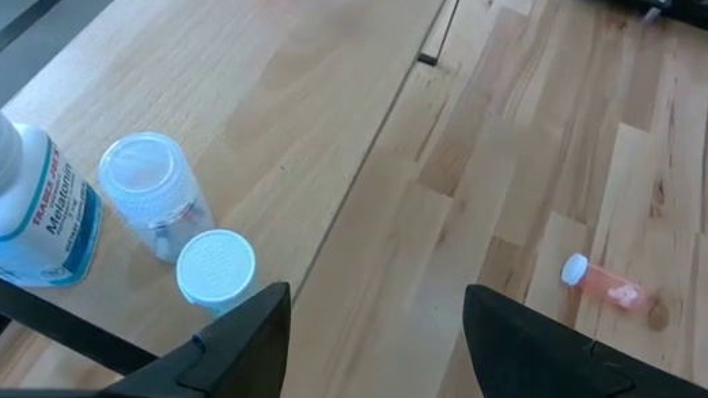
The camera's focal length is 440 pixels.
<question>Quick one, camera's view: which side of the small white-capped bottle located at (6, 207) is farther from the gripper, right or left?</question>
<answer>Left.</answer>
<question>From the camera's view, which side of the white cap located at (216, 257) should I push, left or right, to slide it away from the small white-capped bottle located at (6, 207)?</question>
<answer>Left.</answer>
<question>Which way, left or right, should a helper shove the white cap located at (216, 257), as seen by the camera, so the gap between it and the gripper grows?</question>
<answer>Left.</answer>
